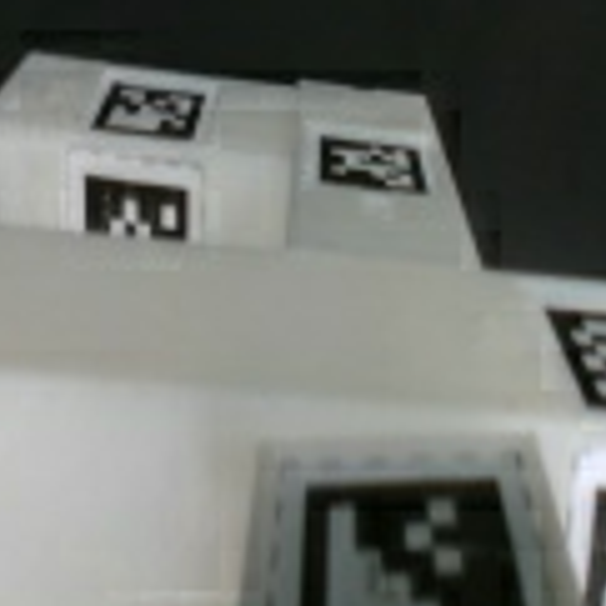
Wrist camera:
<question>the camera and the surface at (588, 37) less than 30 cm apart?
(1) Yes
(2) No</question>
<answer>1</answer>
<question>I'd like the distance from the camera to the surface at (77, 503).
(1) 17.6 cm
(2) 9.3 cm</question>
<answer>2</answer>
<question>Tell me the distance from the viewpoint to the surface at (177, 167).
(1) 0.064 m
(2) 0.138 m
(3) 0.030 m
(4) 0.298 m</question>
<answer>2</answer>
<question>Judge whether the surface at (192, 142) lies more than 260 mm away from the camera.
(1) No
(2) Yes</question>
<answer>1</answer>
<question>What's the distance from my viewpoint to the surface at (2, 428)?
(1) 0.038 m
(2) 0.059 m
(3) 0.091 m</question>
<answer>3</answer>
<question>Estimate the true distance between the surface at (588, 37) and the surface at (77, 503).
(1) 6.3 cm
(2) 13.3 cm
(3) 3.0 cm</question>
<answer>2</answer>
